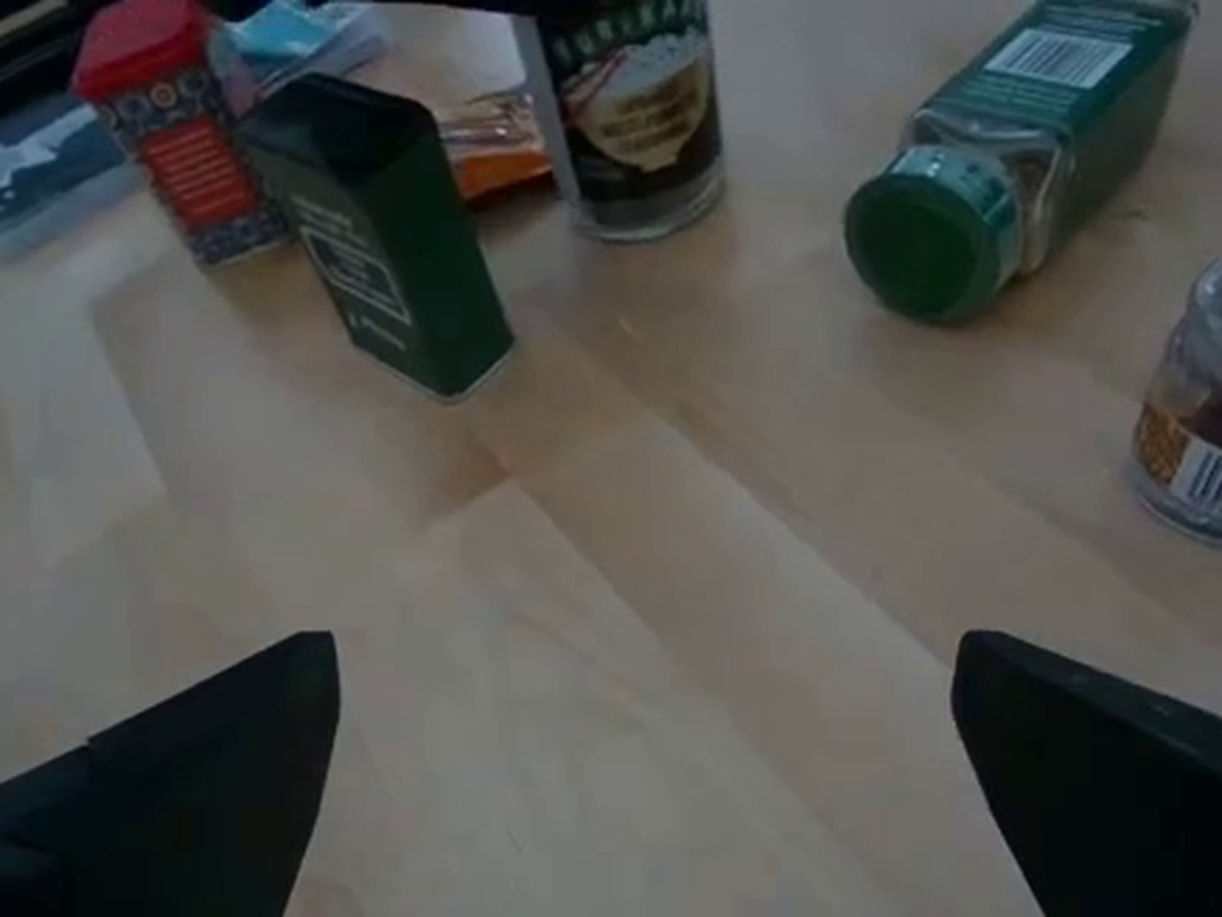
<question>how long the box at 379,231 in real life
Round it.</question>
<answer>approximately 10 centimetres</answer>
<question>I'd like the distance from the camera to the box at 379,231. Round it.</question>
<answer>approximately 23 centimetres</answer>
